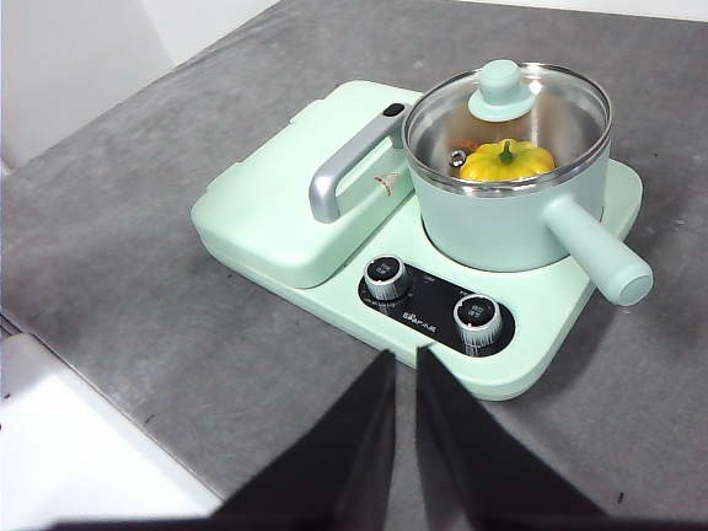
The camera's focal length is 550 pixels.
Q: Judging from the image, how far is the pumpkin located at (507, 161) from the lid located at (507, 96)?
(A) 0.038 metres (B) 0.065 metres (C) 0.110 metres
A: (B) 0.065 metres
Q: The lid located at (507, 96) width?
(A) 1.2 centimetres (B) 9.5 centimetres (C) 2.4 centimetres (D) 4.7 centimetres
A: (B) 9.5 centimetres
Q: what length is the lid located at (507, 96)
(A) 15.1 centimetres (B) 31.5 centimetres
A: (A) 15.1 centimetres
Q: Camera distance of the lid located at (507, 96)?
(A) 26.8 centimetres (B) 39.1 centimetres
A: (B) 39.1 centimetres
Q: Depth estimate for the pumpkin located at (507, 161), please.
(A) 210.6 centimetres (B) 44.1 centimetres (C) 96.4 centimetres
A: (B) 44.1 centimetres
